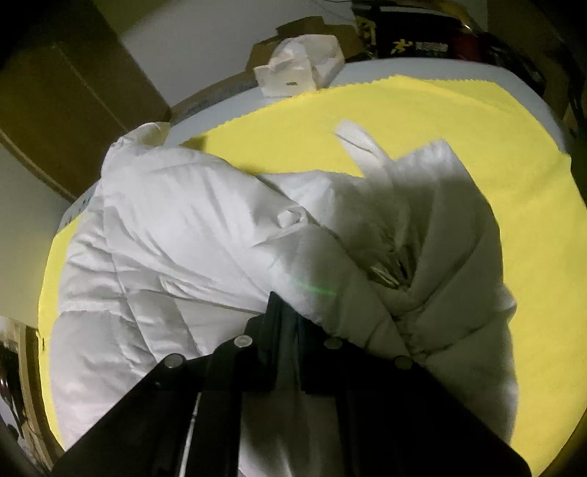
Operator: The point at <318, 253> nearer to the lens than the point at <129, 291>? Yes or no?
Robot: Yes
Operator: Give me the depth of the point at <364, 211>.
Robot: Roughly 5.0 inches
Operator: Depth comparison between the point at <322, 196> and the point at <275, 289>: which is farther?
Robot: The point at <322, 196>
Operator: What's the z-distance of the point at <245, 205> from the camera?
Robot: Roughly 4.7 inches
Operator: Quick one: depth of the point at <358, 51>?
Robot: Roughly 31.3 inches
